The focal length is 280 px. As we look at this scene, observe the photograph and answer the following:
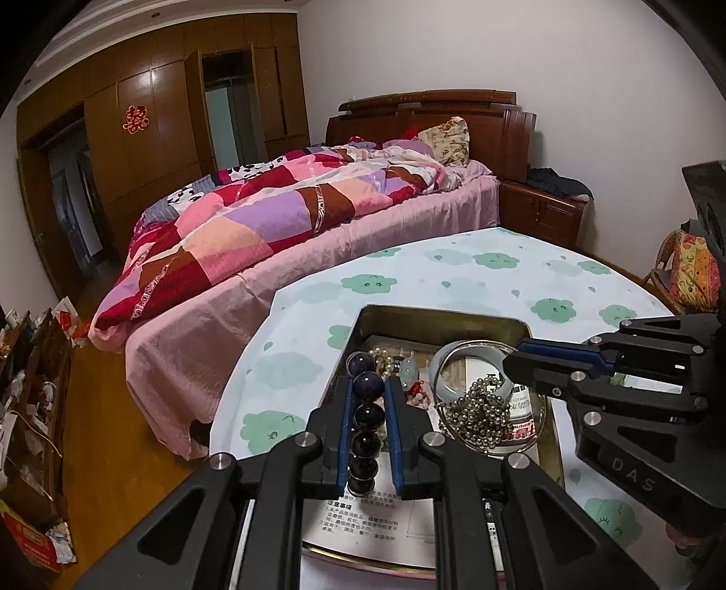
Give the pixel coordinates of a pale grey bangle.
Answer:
(443, 361)

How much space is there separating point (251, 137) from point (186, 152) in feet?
2.796

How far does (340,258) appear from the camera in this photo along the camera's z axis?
87.6 centimetres

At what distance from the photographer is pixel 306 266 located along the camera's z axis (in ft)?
2.661

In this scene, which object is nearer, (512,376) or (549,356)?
(549,356)

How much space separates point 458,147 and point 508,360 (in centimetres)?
174.8

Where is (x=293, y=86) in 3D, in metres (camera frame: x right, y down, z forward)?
(-0.886, -2.770, 2.504)

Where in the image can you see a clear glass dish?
(536, 409)

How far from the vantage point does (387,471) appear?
16.5 centimetres

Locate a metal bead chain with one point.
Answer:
[481,409]

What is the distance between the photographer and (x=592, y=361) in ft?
0.326

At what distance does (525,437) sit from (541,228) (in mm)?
1559

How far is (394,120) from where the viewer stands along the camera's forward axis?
72.90 inches

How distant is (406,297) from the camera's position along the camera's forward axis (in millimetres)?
322

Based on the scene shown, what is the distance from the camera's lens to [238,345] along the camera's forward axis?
724 mm

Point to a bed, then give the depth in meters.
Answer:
(282,213), 0.805 meters

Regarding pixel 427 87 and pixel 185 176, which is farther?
pixel 185 176

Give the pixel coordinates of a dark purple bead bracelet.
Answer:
(366, 413)

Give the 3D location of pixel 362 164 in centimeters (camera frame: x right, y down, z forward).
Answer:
(-1.6, -73.4, 124.6)

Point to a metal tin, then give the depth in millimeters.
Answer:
(436,313), 236 millimeters

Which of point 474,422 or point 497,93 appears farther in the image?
point 497,93

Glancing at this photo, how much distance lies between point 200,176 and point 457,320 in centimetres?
322.9

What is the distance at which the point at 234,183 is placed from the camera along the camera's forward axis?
0.987m
